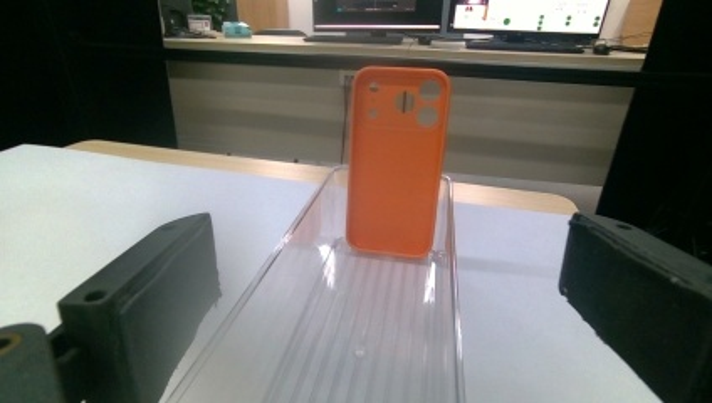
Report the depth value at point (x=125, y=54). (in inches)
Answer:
Roughly 47.5 inches from the viewpoint.
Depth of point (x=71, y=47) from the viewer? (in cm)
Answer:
It's about 123.4 centimeters away.
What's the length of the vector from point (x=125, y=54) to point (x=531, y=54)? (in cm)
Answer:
Close to 140.9 centimeters.
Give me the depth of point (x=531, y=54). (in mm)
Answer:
Point (x=531, y=54) sits about 1306 millimeters away.
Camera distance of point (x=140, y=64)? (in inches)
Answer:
I'd say 48.9 inches.
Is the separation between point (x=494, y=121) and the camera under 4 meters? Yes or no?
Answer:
yes
